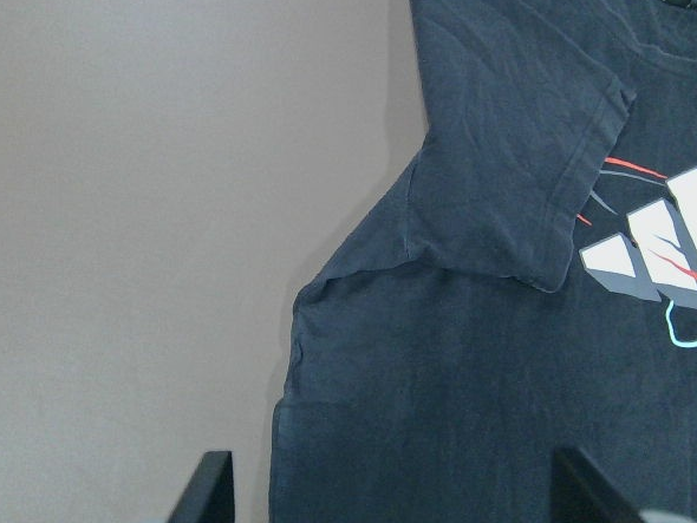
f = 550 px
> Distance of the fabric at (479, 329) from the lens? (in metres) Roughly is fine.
About 0.36 m.
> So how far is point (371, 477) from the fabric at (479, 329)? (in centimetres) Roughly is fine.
That's roughly 12 cm.
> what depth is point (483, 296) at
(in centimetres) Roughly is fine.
Close to 37 cm.
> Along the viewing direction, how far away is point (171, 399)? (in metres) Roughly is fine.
Roughly 0.30 m from the viewpoint.
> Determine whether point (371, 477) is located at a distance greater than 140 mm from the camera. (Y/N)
Y.
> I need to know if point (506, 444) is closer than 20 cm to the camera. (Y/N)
N.
